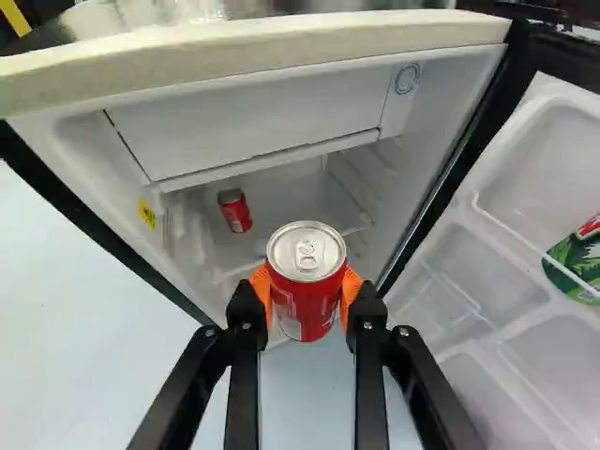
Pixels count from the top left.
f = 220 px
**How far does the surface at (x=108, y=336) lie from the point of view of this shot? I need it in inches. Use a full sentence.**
Looking through the camera, the surface at (x=108, y=336) is about 29.7in away.

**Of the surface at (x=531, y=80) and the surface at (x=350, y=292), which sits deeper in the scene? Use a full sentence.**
In terms of distance to the camera, between the surface at (x=531, y=80) and the surface at (x=350, y=292) the larger belongs to the surface at (x=531, y=80).

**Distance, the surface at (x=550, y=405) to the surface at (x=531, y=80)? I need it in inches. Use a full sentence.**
The 3D distance between the surface at (x=550, y=405) and the surface at (x=531, y=80) comes to 15.9in.

